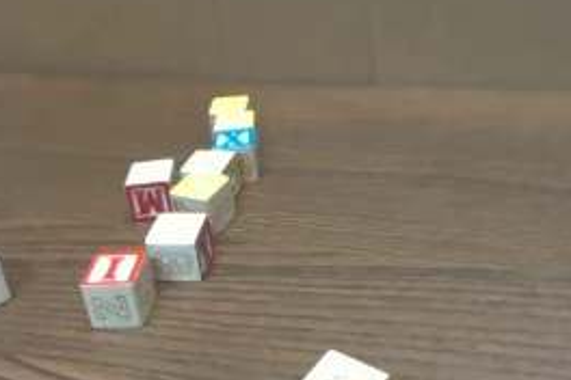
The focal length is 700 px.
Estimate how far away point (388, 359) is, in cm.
34.3
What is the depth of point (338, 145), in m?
0.553
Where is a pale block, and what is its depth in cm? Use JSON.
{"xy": [117, 277], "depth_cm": 37.6}
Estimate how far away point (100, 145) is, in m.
0.600
